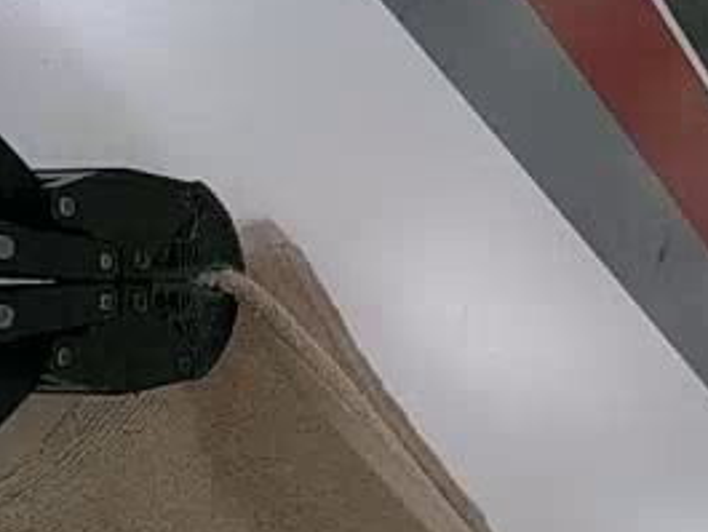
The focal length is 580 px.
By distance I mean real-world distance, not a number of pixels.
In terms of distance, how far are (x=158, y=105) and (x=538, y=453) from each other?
286mm

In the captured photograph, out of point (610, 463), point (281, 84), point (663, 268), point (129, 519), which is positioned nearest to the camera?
point (129, 519)

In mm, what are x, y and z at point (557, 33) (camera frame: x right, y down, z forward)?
(707, -811, 1949)

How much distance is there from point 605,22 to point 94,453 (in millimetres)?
2439

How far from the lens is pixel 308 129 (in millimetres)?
312

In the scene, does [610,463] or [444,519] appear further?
[610,463]

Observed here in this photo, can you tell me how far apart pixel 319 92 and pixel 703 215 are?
2.449 meters

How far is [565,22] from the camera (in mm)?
1992

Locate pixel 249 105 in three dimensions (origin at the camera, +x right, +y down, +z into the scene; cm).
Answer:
(-5.0, -7.9, 29.7)

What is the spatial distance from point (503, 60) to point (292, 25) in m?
1.592

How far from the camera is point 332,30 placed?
335 millimetres

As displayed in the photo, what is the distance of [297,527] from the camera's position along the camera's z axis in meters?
0.240

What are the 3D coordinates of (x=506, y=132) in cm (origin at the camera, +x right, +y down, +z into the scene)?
(45.2, -39.5, 167.4)

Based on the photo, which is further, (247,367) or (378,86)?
(378,86)

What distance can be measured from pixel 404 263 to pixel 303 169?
7.5cm

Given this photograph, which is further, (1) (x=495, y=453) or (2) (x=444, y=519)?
(1) (x=495, y=453)

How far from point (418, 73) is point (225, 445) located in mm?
248

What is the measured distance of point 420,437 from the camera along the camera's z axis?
0.305 meters

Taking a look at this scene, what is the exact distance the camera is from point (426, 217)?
0.342m

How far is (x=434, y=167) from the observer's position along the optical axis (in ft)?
1.162

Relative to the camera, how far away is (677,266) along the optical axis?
6.685 feet

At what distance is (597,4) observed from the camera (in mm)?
2153

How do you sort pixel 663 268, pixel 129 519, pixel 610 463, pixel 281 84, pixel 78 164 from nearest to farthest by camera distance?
pixel 129 519, pixel 78 164, pixel 281 84, pixel 610 463, pixel 663 268
